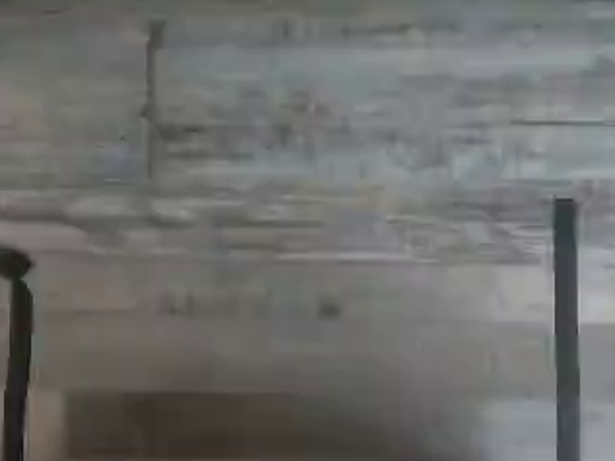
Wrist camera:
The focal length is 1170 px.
Operator: How far is the spot at (277, 39) from me, looking through this camera?
Robot: 1.007m
Operator: How far is the spot at (528, 191) from me, looking through this camera?
Robot: 1.006m
Operator: How far is the spot at (483, 341) from me, looking through this camera?
Robot: 0.992m
